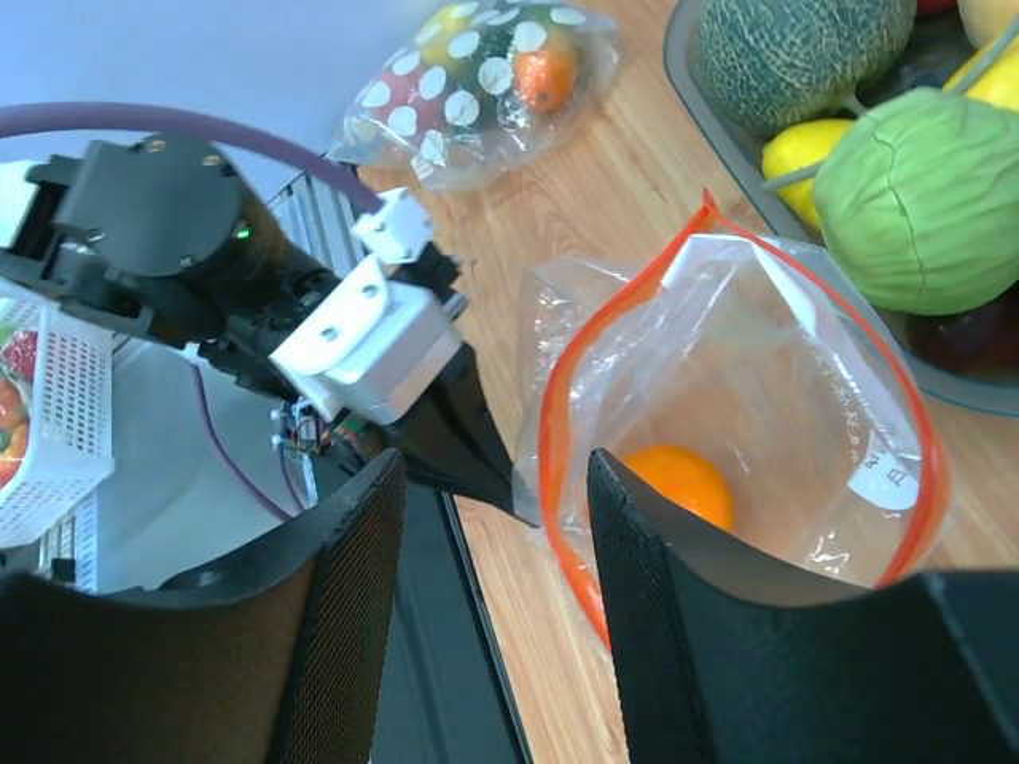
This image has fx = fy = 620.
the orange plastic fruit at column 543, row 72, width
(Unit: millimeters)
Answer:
52 mm
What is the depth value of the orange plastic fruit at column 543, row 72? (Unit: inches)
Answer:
19.9 in
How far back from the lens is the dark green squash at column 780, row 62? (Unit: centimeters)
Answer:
34.4 cm
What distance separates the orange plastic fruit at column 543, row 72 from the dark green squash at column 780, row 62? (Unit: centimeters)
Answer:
21.6 cm
